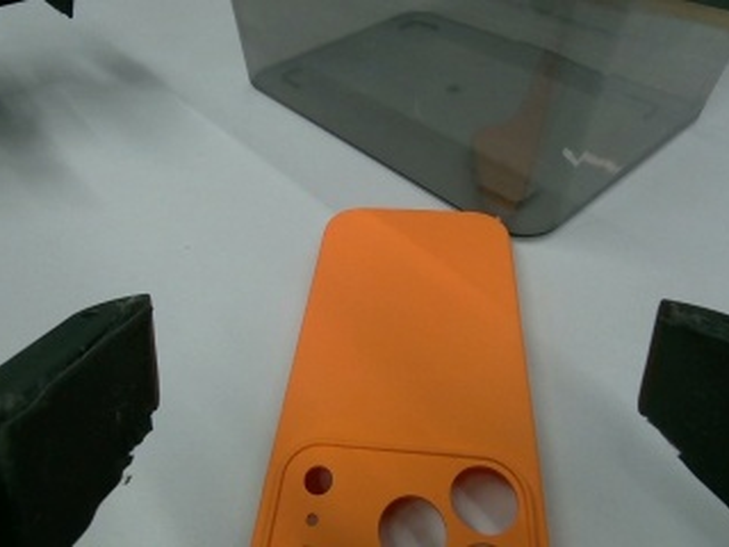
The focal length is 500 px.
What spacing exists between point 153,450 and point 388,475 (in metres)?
0.077

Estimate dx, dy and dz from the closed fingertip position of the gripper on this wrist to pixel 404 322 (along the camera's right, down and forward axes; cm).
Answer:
(0.9, 1.0, 5.8)

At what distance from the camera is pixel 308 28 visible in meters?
0.236

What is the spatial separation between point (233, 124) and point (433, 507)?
23.8cm

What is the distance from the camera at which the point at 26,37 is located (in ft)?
1.341

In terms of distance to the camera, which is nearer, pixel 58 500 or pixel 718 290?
pixel 58 500

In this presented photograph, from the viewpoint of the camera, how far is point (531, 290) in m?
0.192

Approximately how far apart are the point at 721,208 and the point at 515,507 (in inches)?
6.72

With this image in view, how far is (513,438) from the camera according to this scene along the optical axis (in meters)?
0.141

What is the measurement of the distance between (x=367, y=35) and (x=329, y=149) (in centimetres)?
6.9

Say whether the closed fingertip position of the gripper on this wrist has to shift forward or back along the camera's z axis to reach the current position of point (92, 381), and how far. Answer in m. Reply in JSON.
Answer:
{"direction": "back", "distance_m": 0.049}

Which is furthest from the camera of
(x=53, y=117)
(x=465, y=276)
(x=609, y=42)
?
(x=53, y=117)

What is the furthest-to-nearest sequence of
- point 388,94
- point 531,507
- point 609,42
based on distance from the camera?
point 388,94, point 609,42, point 531,507

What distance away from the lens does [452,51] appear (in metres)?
0.179

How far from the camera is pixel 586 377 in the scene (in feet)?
0.544

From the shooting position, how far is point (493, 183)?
0.201 m

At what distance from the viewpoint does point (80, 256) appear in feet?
0.717

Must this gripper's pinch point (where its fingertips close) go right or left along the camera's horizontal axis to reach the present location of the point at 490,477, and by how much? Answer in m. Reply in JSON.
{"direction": "right", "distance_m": 0.029}

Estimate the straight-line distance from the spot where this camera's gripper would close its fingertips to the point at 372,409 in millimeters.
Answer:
49

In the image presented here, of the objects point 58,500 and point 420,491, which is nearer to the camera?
point 58,500

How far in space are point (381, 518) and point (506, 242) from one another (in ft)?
0.372

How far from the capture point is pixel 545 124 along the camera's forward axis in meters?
0.172

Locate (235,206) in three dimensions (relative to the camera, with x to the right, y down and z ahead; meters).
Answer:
(-0.062, -0.032, 0.236)

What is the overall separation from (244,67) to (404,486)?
0.303 metres

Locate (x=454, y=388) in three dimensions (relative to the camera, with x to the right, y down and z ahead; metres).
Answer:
(0.027, 0.035, 0.152)

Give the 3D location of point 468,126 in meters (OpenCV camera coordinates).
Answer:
(0.040, -0.057, 0.194)

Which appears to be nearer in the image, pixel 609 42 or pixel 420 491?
pixel 420 491
